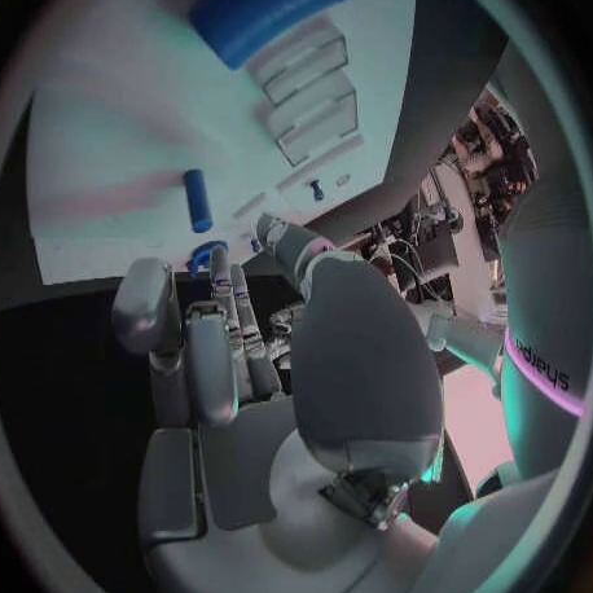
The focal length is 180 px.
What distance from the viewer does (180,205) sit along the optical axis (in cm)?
14.1

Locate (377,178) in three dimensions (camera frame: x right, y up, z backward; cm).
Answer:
(14.8, 17.1, -27.1)

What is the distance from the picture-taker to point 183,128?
80 mm

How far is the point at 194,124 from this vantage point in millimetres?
83

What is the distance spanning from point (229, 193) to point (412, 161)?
0.32m

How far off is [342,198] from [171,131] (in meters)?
0.28

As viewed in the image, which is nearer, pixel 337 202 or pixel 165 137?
pixel 165 137

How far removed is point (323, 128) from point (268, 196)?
4.13 inches

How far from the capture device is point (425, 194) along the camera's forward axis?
4.338 ft

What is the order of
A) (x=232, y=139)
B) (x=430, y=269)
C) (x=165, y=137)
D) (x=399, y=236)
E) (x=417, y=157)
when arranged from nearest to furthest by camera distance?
(x=165, y=137) → (x=232, y=139) → (x=417, y=157) → (x=399, y=236) → (x=430, y=269)

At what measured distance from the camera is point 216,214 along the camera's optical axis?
0.19 meters

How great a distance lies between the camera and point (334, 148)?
0.16 meters

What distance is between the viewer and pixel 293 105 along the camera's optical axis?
92 mm

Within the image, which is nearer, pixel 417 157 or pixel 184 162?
pixel 184 162

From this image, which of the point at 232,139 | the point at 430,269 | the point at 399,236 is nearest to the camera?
the point at 232,139

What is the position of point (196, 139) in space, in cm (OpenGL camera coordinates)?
(-7.1, 9.1, -9.3)

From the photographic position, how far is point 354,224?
51.5cm

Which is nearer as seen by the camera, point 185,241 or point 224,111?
point 224,111

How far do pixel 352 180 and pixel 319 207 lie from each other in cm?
7.2

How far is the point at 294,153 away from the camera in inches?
5.12

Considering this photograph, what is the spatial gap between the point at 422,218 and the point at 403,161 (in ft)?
4.30

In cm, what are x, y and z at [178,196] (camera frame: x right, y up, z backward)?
(-10.9, 7.5, -12.9)

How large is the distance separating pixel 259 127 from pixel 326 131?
5.5 centimetres
